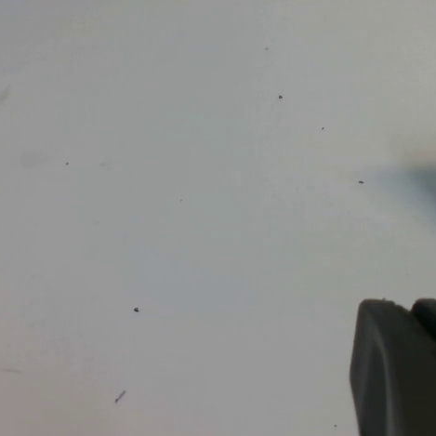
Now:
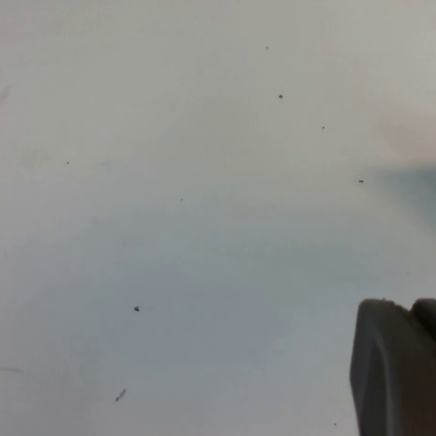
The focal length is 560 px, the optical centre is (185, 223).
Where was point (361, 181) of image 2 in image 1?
[361, 182]
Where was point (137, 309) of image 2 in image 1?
[136, 309]
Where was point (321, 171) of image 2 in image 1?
[320, 172]
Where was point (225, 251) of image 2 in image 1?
[224, 252]
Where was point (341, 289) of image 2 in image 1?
[342, 290]
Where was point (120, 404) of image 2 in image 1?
[119, 406]
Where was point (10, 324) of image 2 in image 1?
[8, 326]
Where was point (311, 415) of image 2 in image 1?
[312, 416]
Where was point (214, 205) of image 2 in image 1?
[213, 206]
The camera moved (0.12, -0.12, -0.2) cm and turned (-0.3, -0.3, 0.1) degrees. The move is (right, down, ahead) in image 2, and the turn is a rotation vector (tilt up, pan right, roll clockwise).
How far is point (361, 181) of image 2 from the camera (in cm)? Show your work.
In image 1: (361, 182)
Lens distortion: small
With the camera's turn undone = (361, 182) rotated by (0.3, 0.3, -0.1) degrees = (364, 179)
Parallax in x = 364 − 361 = 3 px, too small to triangulate
Depth by eye ≈ 34.5 cm
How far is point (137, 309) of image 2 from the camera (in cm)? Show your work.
In image 1: (136, 309)
Lens distortion: small
With the camera's turn undone = (136, 309) rotated by (0.3, 0.3, -0.1) degrees = (139, 306)
Parallax in y = 306 − 309 = -3 px, too small to triangulate
Depth by eye ≈ 29.5 cm
